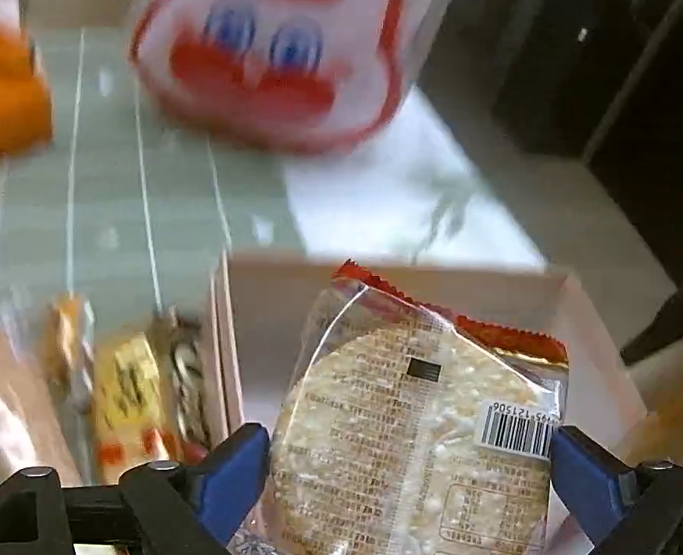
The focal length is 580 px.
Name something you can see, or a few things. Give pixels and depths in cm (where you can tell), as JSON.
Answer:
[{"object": "clear wrapper", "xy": [406, 450]}, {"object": "white box", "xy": [283, 315], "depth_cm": 27.8}]

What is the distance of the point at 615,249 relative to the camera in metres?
1.903

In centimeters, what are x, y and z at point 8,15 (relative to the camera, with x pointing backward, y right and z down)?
(-32.5, -23.3, -17.8)

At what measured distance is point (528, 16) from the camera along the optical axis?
2.620 m

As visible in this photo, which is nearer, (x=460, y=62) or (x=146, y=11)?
(x=146, y=11)

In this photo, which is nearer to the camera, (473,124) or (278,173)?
(278,173)

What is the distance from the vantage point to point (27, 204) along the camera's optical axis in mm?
333

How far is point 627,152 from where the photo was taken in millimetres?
2074

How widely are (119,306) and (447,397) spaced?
220mm

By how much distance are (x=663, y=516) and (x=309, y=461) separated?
3.34 inches

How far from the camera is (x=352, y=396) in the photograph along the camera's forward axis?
0.141 m

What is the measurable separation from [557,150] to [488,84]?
1.727 ft

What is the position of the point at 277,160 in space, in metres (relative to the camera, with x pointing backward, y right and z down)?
(-0.423, -0.048, -0.086)

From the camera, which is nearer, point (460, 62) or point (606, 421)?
point (606, 421)

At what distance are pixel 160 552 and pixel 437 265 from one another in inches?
9.06

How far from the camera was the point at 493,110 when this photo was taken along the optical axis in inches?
91.97

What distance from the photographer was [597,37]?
1833mm

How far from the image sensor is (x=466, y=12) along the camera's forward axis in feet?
9.571
